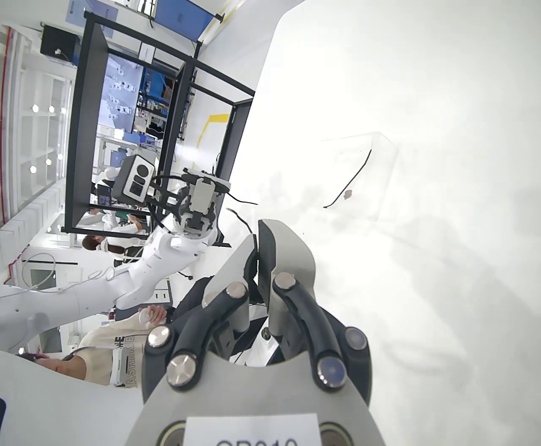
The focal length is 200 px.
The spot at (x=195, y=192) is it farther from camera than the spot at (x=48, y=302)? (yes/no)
no

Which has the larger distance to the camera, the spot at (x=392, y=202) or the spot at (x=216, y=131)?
the spot at (x=216, y=131)

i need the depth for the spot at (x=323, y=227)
12.4 inches

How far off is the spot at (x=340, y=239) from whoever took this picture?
11.3 inches

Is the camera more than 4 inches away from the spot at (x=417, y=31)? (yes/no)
yes

